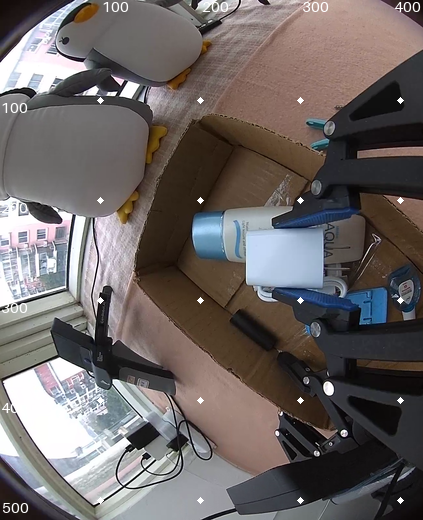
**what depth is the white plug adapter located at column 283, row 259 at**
10.5 cm.

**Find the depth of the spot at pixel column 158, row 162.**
23.5 cm.

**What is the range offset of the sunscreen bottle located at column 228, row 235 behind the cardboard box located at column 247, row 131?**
3.6 cm.

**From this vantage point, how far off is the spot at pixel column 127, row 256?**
29.0 cm.

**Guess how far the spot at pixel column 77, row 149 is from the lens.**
14.9 cm.

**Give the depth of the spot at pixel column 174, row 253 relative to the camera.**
22.3 cm.

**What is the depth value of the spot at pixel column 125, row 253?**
29.3 cm.

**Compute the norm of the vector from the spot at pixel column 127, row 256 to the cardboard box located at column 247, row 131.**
25.4 cm.

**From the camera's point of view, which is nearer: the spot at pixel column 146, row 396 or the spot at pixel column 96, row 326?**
The spot at pixel column 96, row 326.

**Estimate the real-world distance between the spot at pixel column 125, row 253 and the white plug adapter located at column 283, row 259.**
27.0 cm.

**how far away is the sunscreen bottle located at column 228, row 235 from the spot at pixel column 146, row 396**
44.0 cm.

